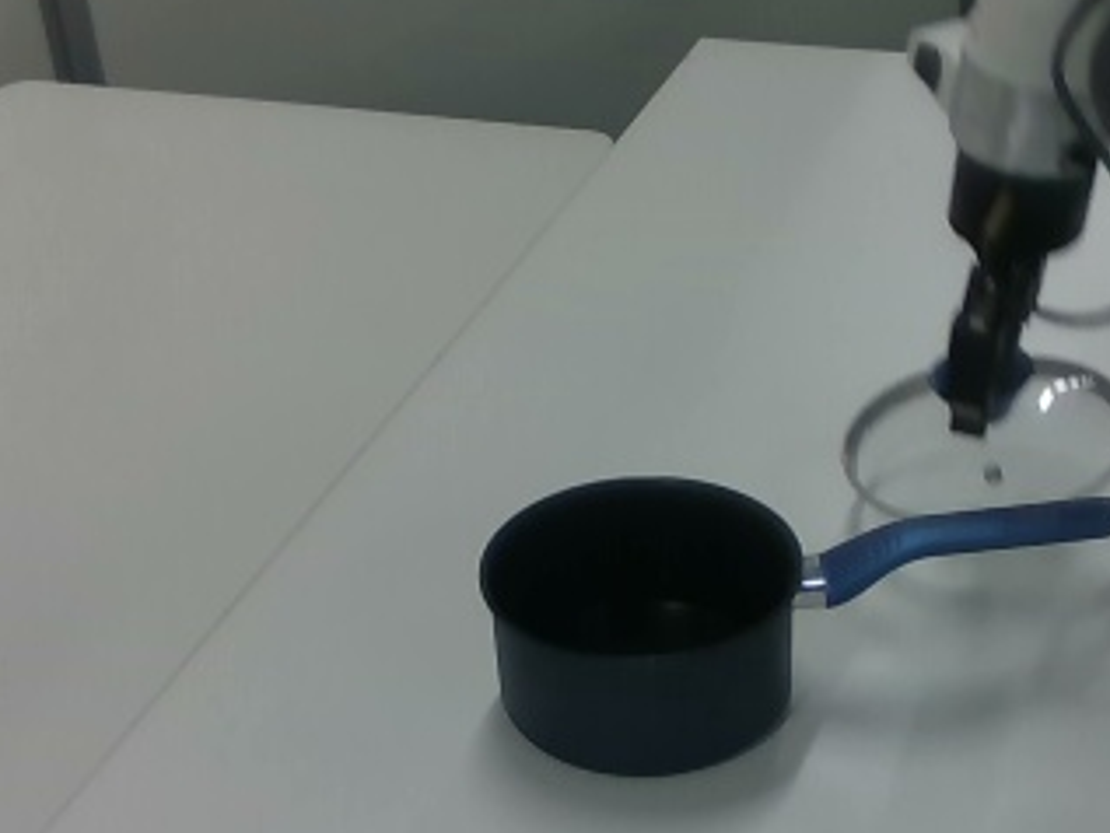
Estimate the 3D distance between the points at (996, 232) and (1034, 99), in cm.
8.4
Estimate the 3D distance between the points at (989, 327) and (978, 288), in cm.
2.7
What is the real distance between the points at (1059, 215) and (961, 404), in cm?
12.8
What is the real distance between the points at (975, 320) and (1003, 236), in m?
0.046
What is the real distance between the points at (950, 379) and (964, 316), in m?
0.047
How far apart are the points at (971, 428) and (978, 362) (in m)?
0.066
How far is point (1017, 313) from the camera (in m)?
1.165
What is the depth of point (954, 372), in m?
1.163
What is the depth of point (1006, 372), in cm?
125.5
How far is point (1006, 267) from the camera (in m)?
1.136
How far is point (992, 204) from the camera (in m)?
1.116
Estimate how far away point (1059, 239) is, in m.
1.128
